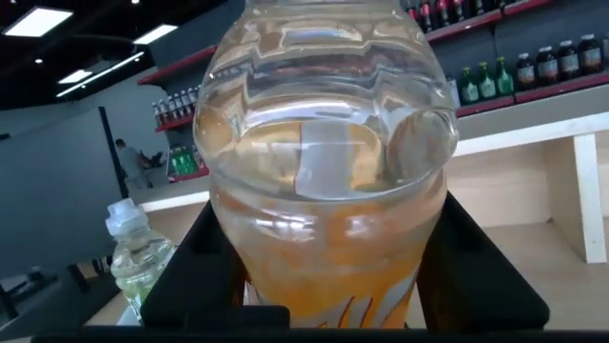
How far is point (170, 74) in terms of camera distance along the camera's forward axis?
6.851 feet

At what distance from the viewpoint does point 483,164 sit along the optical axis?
462 millimetres

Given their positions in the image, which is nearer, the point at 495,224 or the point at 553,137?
the point at 553,137

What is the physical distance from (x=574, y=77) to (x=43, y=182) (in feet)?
6.57

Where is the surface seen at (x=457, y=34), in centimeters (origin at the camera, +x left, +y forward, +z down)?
(-82.5, 163.0, -72.6)

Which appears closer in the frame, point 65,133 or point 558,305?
point 558,305

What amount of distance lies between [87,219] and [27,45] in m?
4.11

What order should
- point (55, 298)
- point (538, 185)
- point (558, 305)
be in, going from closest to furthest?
point (558, 305)
point (538, 185)
point (55, 298)

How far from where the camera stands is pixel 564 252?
0.39 metres

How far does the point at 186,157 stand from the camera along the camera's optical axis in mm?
2052

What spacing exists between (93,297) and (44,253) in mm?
158

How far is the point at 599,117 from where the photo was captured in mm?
315

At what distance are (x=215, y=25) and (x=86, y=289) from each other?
5.706ft

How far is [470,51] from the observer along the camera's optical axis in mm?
1644

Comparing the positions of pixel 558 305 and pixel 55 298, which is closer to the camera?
pixel 558 305

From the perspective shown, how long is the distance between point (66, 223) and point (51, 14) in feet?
11.74

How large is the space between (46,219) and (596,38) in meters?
2.16

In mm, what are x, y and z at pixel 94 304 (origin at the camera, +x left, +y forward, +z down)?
(429, 648, 275)

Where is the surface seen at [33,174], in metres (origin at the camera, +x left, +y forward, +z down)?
(0.554, 0.645, 0.005)

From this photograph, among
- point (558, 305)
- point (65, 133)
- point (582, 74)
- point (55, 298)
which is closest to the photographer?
point (558, 305)

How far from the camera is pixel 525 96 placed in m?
1.48

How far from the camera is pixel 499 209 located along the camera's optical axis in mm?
478

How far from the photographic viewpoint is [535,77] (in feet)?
4.84
